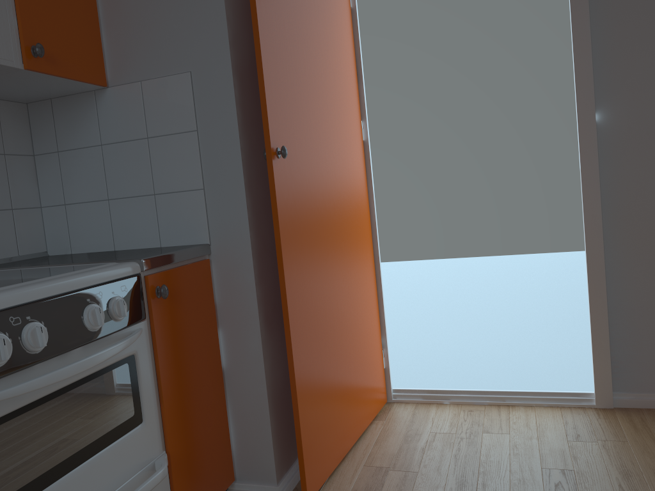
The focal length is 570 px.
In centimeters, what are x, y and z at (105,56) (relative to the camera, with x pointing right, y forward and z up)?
(-69, 189, 61)

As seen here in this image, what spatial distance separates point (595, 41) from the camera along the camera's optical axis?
2.22 meters

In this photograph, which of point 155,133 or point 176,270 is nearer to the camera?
point 176,270

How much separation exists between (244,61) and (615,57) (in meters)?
1.45

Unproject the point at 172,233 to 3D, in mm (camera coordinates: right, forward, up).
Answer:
(-457, 1874, 20)

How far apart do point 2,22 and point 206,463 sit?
1.38m

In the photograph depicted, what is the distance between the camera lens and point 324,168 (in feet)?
6.85

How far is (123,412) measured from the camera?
4.55ft

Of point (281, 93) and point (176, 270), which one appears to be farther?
point (281, 93)

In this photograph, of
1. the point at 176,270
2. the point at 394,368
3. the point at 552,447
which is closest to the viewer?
the point at 176,270

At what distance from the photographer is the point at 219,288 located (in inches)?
72.6

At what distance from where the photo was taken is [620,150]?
2.23 m

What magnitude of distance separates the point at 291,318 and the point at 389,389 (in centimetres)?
104

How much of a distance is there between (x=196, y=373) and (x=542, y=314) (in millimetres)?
7669

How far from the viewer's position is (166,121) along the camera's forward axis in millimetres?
1837

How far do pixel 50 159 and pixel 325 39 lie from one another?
3.62 feet

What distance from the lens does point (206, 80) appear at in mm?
1780

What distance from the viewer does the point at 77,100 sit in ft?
6.37

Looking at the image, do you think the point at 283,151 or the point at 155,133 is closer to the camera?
the point at 283,151

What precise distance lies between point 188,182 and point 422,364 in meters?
5.29

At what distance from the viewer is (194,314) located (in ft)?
5.64

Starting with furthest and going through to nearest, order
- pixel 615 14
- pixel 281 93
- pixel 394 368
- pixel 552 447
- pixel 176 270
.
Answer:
pixel 394 368 > pixel 615 14 > pixel 552 447 > pixel 281 93 > pixel 176 270

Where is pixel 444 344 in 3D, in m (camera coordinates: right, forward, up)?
(1.73, 7.32, -1.36)
